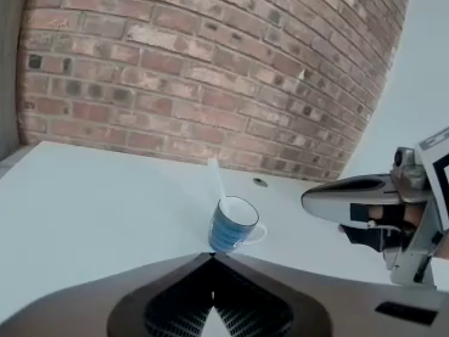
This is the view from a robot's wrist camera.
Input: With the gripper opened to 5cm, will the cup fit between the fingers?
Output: No.
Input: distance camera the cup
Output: Around 28.0cm.
